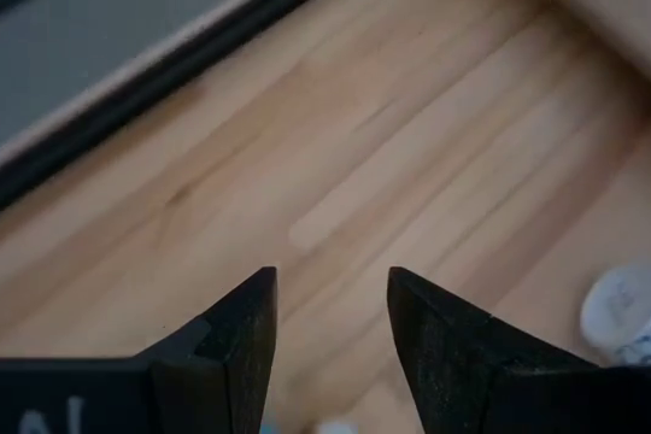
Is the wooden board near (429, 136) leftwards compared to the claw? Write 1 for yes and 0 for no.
0
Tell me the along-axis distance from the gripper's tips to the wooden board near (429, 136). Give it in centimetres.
21.3
